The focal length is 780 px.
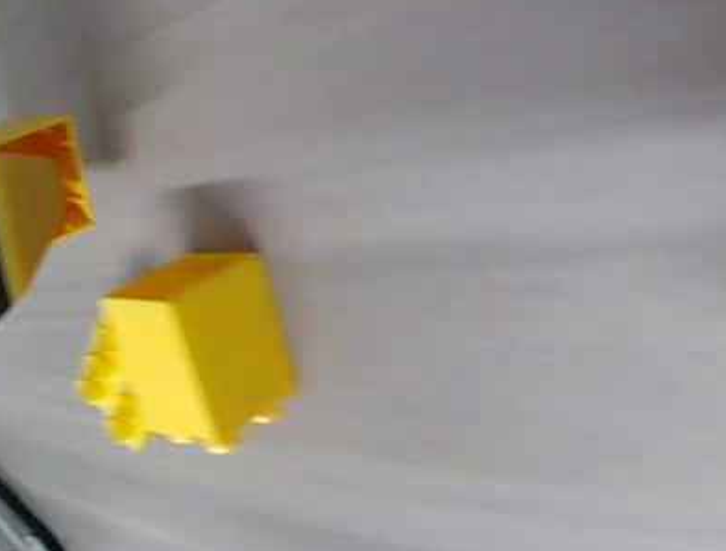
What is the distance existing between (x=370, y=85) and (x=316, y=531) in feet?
0.449

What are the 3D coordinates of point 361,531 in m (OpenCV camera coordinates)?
(-0.002, 0.072, 0.214)

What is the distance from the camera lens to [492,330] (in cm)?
15.9

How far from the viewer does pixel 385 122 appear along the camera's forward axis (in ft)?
0.512

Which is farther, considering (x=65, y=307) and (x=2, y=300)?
(x=65, y=307)

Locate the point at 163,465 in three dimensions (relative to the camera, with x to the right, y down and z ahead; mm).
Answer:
(-74, 68, 273)

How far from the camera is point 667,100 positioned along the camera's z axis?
11.9cm

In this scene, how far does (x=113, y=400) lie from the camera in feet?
0.766

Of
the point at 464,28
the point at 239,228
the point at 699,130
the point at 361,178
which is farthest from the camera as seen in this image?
the point at 239,228

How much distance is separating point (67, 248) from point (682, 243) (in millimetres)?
209

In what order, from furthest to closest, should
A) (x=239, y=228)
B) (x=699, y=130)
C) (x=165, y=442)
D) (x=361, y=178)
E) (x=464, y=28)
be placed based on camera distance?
(x=165, y=442)
(x=239, y=228)
(x=361, y=178)
(x=464, y=28)
(x=699, y=130)

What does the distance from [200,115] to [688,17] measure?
0.398 ft

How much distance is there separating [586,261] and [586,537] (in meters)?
0.067

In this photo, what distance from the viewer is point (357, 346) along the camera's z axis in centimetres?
18.6

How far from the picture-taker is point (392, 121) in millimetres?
155

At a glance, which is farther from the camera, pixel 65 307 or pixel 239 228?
pixel 65 307

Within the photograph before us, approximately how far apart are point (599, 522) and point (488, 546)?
0.034 metres

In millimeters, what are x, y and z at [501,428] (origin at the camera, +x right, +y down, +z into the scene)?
(30, 33, 167)

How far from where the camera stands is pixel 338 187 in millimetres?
170

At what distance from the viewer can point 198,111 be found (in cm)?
19.0

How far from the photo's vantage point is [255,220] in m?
0.192

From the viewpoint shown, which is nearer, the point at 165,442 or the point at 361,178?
the point at 361,178

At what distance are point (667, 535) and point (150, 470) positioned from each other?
0.198 m
